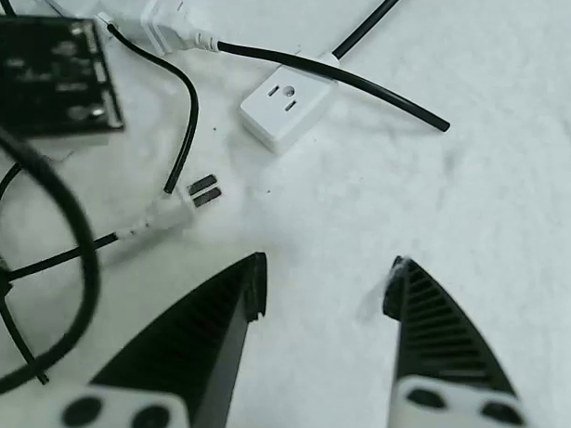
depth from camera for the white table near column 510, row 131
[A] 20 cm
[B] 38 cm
A
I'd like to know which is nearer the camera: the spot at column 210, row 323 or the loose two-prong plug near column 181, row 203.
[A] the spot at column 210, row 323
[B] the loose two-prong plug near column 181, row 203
A
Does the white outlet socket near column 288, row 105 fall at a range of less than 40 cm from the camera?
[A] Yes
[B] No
A
